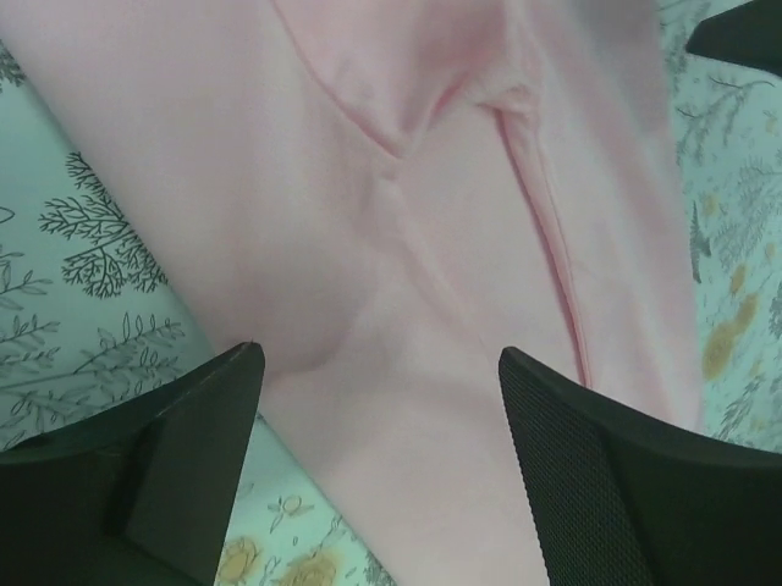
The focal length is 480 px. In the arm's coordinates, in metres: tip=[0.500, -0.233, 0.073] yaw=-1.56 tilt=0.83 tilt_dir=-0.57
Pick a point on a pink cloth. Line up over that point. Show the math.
Pink cloth: pixel (386, 189)
Going straight down, the gripper lands at: (323, 324)
Error right in the image ≈ 0.026 m
Error up in the image ≈ 0.051 m
Image right, in the arm's axes = (cos(yaw), sin(yaw)) = (cos(-1.56), sin(-1.56)) = (0.011, -1.000)
Image up, in the arm's axes = (-sin(yaw), cos(yaw)) = (1.000, 0.011)
Move = error right · image right + error up · image up = 0.026 · (0.011, -1.000) + 0.051 · (1.000, 0.011) = (0.051, -0.025) m
Target = tip + move = (0.500, -0.233) + (0.051, -0.025) = (0.551, -0.258) m
Distance to move = √(0.051² + (-0.025)²) = 0.057 m
Lined up before the move (within 0.02 m)? 0.057 ≥ 0.02, so no
